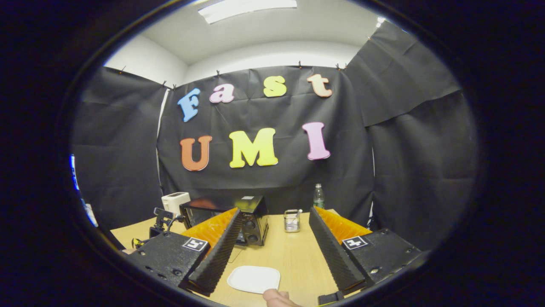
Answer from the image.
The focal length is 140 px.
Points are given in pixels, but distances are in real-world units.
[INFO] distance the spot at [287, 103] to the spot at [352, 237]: 109 centimeters
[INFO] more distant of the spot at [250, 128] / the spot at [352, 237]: the spot at [250, 128]
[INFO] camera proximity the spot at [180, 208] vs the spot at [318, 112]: the spot at [180, 208]
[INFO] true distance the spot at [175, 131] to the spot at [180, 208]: 97 centimeters
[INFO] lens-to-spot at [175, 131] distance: 103 centimeters
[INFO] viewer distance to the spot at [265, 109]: 102 centimeters
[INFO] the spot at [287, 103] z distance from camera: 102 centimeters
